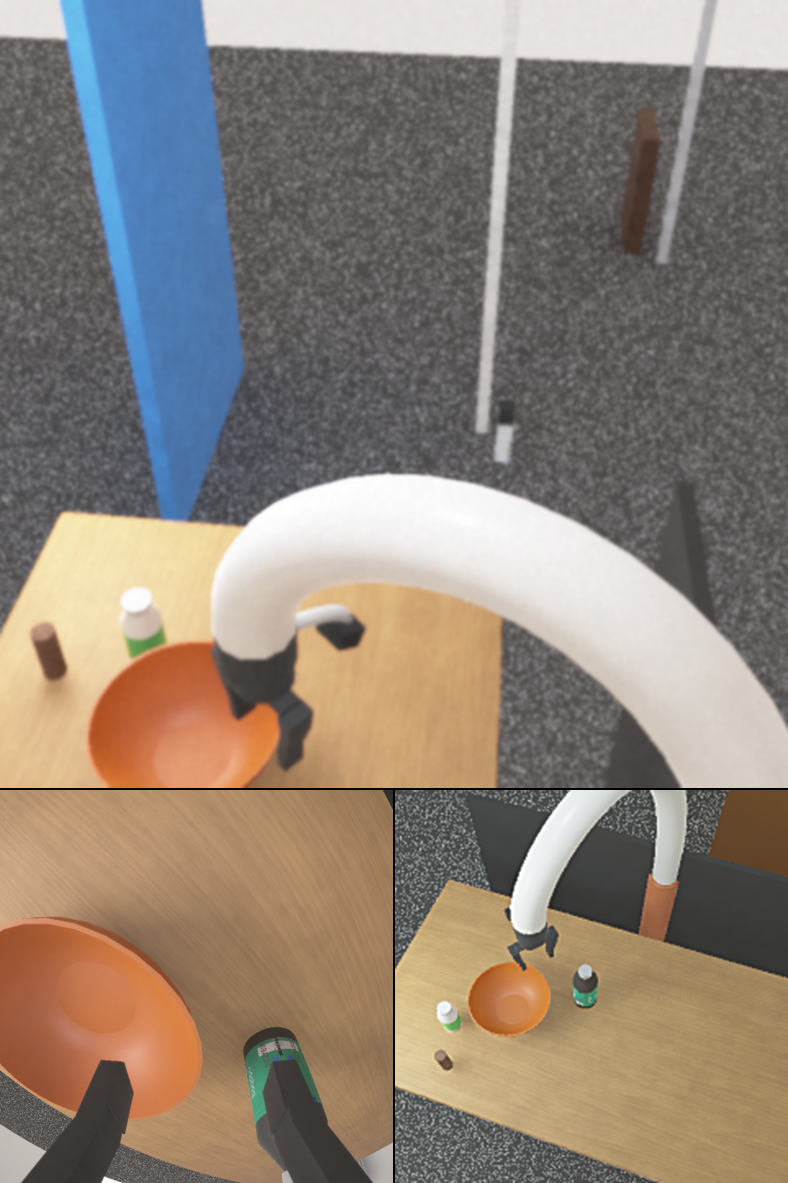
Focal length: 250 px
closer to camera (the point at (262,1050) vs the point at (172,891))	the point at (172,891)
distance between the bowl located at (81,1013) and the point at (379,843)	310 millimeters
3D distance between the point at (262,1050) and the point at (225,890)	141 millimeters
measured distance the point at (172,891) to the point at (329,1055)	249 millimeters
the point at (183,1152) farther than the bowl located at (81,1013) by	186 millimeters
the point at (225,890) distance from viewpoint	166 millimeters
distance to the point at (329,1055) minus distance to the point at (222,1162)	-184 millimeters
